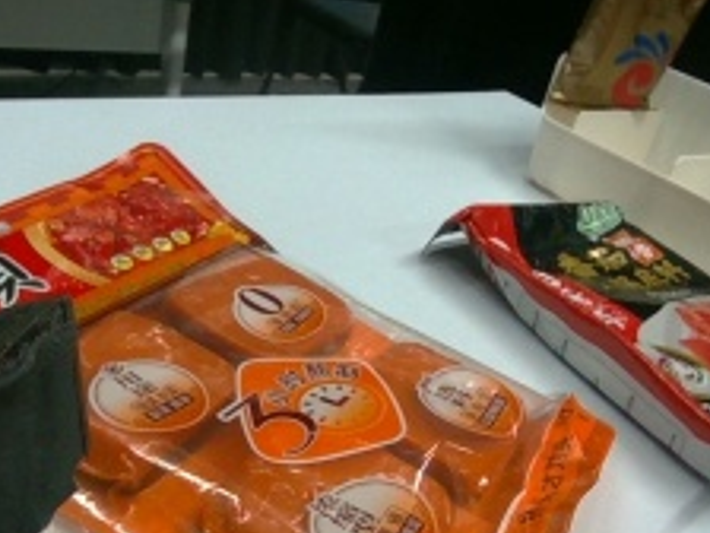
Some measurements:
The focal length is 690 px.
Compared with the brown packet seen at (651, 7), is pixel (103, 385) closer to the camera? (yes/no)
yes

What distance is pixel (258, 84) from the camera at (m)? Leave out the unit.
2.528

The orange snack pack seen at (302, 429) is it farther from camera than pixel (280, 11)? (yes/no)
no

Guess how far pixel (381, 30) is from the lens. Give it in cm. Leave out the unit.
158.0

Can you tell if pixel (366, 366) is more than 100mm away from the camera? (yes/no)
yes

